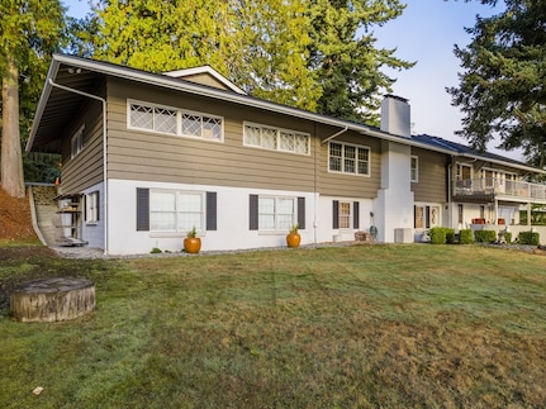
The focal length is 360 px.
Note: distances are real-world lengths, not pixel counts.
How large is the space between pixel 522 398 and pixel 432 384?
2.05ft

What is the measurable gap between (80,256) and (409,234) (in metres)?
13.1

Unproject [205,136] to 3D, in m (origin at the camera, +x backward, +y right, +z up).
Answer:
(-11.45, -2.08, 2.11)

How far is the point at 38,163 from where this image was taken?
87.7 ft

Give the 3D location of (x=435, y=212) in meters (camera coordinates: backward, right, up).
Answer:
(-19.97, 9.11, -0.47)

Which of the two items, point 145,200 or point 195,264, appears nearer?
point 195,264

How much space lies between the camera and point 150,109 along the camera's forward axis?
1048 centimetres

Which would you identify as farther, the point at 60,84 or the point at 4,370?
the point at 60,84

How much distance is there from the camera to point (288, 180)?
13.3 m

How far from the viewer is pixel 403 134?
18.0 meters

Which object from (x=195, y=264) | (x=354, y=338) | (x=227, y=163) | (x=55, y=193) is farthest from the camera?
(x=55, y=193)

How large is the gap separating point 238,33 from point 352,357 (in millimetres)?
20546

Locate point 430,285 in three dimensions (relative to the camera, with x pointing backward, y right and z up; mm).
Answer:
(-6561, 2933, -1522)

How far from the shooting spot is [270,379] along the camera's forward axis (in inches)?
114

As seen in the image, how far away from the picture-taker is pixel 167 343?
3.64 metres

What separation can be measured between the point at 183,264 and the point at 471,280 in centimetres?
621

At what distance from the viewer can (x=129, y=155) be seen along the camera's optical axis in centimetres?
998

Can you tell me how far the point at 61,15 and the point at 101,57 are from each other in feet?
8.34

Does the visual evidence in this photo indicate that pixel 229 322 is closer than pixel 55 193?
Yes

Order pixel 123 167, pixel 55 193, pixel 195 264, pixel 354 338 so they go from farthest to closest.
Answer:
pixel 55 193 > pixel 123 167 > pixel 195 264 > pixel 354 338

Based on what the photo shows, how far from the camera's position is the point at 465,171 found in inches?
858

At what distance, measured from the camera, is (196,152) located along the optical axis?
36.5ft

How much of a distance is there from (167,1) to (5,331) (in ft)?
65.7
